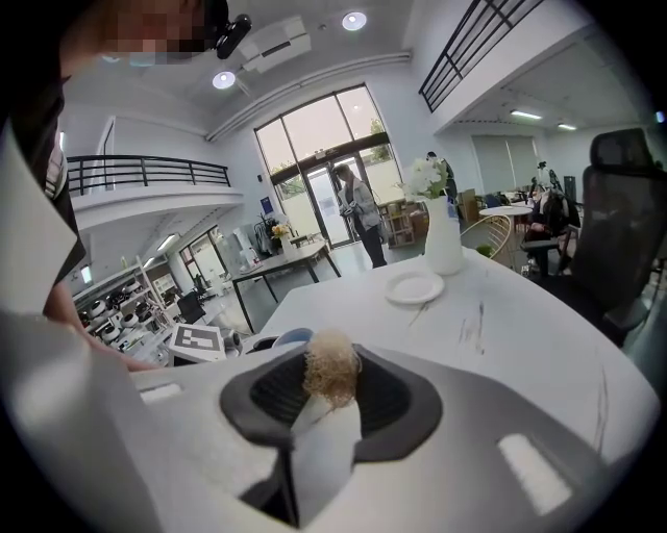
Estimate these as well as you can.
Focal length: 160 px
What is the distance between the camera and the spot at pixel column 394, row 202? I need it in m. Digits only.

2.75

Judge whether the tan fuzzy-headed brush @ column 331, row 378 lies more than 0.2 meters away from the camera.

No

The spot at pixel column 318, row 146 vs the spot at pixel column 447, row 257: is the first one farther from the camera?

Yes

How far back from the lens is the spot at pixel column 388, row 136? I need it in m. Digits only.

3.23

Using depth, how far is the spot at pixel column 318, row 146 from the tan fuzzy-headed brush @ column 331, row 378? I need it in m. Digits only.

4.78

What's the straight distance from the spot at pixel column 197, row 277 over to the spot at pixel column 388, row 136? I need it in m. Digits only.

7.33

